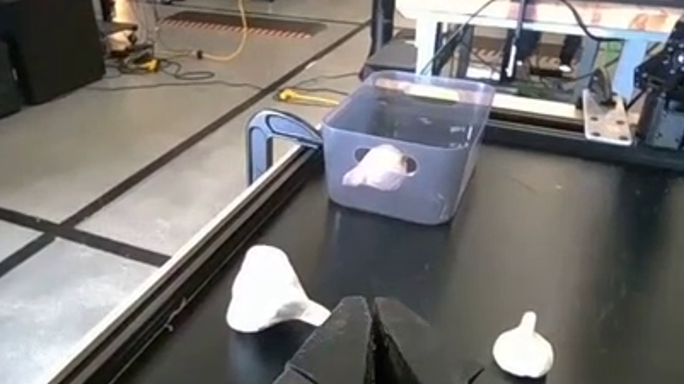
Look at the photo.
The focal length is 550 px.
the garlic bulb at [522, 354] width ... 34 mm
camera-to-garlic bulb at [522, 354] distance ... 347 mm
